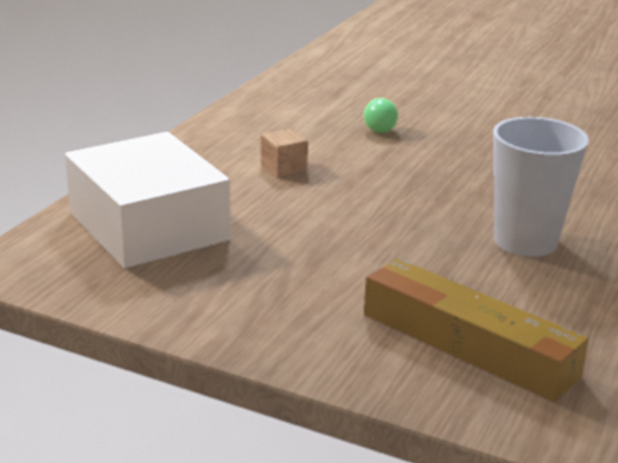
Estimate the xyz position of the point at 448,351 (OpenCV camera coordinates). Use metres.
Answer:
(0.111, 0.096, 0.872)

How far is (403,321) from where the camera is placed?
89.4cm

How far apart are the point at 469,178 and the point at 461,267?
194 millimetres

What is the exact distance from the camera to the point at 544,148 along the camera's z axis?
1039 mm

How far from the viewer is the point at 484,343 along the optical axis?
0.84 metres

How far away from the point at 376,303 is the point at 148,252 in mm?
218

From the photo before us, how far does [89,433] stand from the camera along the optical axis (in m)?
2.22

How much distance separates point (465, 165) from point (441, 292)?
0.34m

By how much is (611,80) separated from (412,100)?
0.29 meters

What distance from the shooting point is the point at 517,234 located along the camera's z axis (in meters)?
1.01

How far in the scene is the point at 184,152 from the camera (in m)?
1.05

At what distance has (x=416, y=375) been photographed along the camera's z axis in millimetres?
847

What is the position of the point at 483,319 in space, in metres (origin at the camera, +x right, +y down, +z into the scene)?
(0.135, 0.069, 0.850)

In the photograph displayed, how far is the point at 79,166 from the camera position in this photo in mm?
1016

